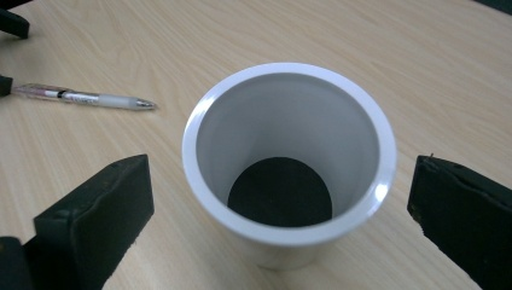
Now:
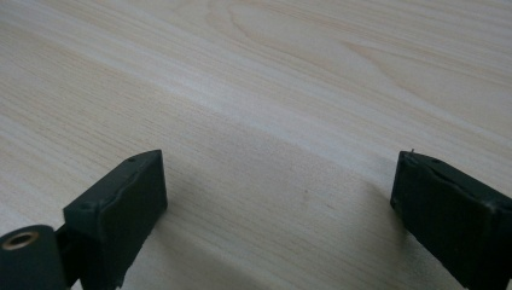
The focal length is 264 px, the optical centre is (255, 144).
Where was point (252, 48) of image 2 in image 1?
out of view
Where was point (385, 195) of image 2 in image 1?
moved
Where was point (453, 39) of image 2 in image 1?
out of view
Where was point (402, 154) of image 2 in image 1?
on the gripper
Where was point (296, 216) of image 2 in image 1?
out of view
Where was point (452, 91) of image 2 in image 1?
out of view
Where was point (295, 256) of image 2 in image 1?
out of view
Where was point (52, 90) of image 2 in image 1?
out of view
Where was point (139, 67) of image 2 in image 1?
out of view
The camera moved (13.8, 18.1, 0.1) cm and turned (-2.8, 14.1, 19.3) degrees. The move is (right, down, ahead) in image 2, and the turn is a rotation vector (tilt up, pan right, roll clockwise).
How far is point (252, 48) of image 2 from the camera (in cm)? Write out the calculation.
Same point in image 1: out of view, so can't triangulate
Estimated depth ≈ 14.0 cm
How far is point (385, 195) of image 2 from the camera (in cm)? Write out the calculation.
Same point in image 1: it moved, so can't triangulate
Estimated depth ≈ 10.3 cm
